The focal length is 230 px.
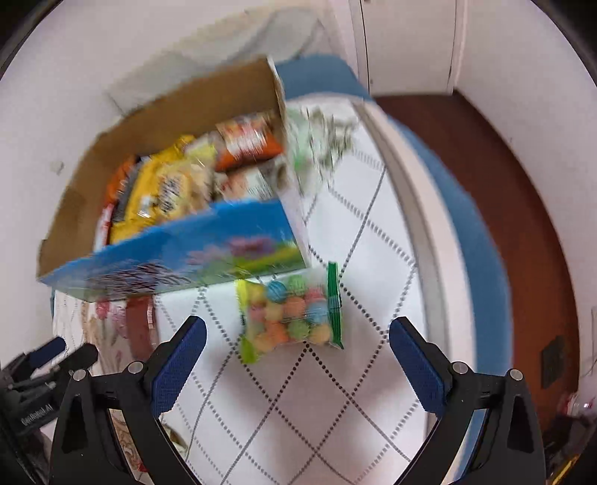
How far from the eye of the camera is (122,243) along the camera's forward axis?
4.97 inches

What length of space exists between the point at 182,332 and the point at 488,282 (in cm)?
22.2

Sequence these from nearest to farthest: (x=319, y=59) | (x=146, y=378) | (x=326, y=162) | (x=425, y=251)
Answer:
(x=146, y=378) < (x=425, y=251) < (x=326, y=162) < (x=319, y=59)

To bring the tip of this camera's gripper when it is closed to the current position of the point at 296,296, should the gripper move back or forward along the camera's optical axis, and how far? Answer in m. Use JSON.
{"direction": "forward", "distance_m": 0.057}

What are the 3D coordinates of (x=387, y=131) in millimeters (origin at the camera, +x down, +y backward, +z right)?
(-152, -250, 118)

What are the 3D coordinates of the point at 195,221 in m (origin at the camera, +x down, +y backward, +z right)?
(-0.016, -0.121, -0.057)

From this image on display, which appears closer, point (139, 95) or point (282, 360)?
point (282, 360)

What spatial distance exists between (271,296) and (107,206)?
28.9 cm

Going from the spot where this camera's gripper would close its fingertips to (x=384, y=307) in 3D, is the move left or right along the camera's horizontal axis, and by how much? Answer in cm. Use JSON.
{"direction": "right", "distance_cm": 7.0}

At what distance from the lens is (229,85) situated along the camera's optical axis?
0.776ft

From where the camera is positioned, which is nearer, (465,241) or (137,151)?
(465,241)

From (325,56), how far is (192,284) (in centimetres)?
136.0

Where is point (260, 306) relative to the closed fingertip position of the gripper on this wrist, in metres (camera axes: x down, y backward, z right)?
(0.011, -0.061, -0.031)

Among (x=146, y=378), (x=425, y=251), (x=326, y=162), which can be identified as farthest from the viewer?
(x=326, y=162)

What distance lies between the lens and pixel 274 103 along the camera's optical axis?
0.889 feet

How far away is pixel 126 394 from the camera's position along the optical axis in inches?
1.84

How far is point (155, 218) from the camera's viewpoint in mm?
230

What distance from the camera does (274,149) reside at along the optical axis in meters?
0.24

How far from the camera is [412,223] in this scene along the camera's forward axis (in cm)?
18.7

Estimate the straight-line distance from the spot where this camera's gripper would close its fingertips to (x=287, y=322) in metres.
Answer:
0.05

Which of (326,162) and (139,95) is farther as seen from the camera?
(139,95)

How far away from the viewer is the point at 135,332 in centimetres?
21.7

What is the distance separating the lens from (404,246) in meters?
0.18

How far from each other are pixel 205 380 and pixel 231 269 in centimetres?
11.1

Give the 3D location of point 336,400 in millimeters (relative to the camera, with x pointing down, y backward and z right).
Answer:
(119, -154, 33)

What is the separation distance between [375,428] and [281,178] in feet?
0.79

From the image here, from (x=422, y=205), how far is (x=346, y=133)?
0.14 meters
